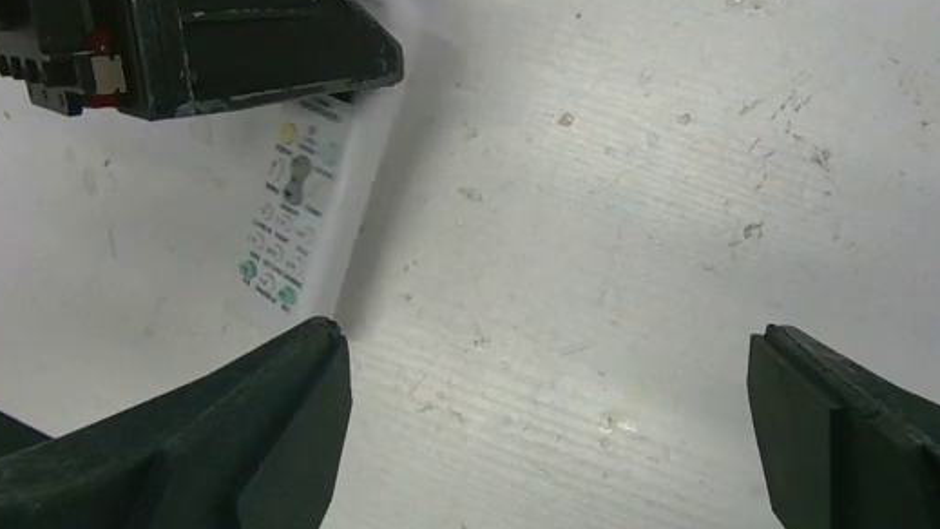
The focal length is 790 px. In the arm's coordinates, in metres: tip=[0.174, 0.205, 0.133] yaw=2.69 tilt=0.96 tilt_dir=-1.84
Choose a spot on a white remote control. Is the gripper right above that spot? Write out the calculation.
White remote control: at (330, 134)
Where the gripper would land: (644, 312)
Gap right in the picture ≈ -0.104 m
Gap up in the picture ≈ 0.062 m
Picture right, in the arm's axes = (cos(yaw), sin(yaw)) = (cos(2.69), sin(2.69)) = (-0.900, 0.436)
Picture up, in the arm's axes = (-sin(yaw), cos(yaw)) = (-0.436, -0.900)
Move = gap right * picture right + gap up * picture up = -0.104 * (-0.900, 0.436) + 0.062 * (-0.436, -0.900) = (0.067, -0.101) m
Goal = tip + move = (0.174, 0.205) + (0.067, -0.101) = (0.241, 0.104) m
Length of the move = sqrt(0.067^2 + (-0.101)^2) = 0.121 m
Lined up (within 0.02 m)? 0.121 >= 0.02, so no
